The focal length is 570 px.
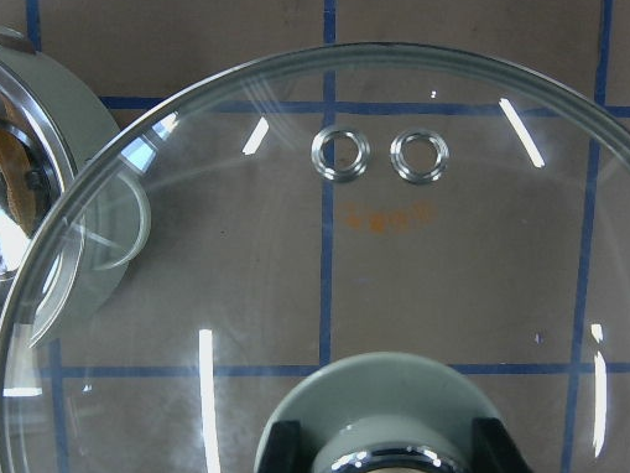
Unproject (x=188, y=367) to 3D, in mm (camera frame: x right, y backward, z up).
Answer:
(-105, -484, -109)

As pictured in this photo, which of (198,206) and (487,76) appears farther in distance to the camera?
(198,206)

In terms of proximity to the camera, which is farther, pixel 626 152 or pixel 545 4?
pixel 545 4

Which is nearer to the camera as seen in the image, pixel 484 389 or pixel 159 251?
pixel 159 251

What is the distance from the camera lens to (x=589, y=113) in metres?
0.167

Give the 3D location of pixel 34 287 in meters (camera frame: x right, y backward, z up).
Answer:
(-0.087, -0.183, -0.016)

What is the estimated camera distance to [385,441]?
0.134 meters

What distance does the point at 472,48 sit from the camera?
48.3 centimetres

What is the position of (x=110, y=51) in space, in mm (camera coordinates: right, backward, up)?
(-169, -483, 154)

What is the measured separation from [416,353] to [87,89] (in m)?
0.354

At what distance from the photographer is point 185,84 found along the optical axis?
488mm

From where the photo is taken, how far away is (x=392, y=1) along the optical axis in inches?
18.78

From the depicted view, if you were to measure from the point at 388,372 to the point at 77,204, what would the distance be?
10.7cm

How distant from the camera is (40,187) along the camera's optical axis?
1.488 feet

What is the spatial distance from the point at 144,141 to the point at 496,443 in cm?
13.4

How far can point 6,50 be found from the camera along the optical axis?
381 millimetres

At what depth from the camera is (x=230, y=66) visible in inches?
19.13

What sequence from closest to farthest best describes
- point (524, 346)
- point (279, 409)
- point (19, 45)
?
point (279, 409)
point (19, 45)
point (524, 346)

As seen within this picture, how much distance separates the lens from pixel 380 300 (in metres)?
0.515

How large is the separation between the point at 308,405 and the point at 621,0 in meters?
0.488

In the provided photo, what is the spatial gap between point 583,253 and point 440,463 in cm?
42.7

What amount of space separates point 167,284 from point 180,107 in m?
0.283

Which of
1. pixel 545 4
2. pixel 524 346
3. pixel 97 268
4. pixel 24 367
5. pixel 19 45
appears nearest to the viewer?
pixel 24 367
